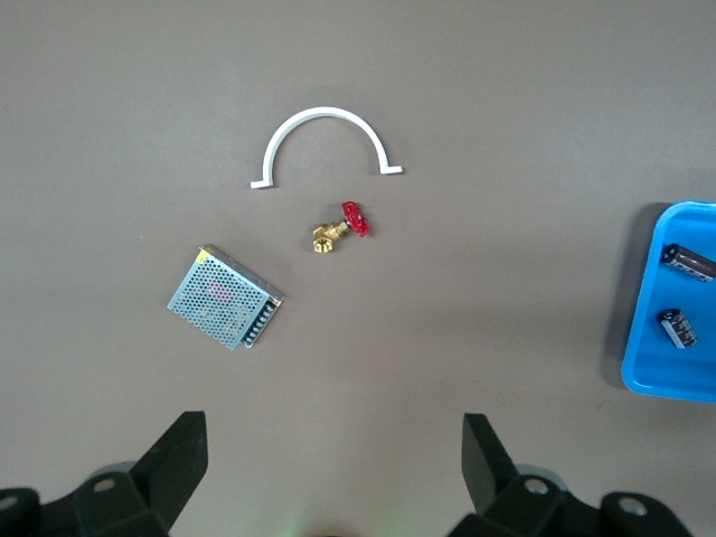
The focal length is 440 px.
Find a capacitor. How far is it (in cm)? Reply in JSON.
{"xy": [675, 323], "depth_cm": 56.6}
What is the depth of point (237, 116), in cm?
57.9
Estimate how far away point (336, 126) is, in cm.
57.5
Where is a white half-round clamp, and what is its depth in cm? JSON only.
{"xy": [309, 114], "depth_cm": 55.6}
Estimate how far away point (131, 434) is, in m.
0.677
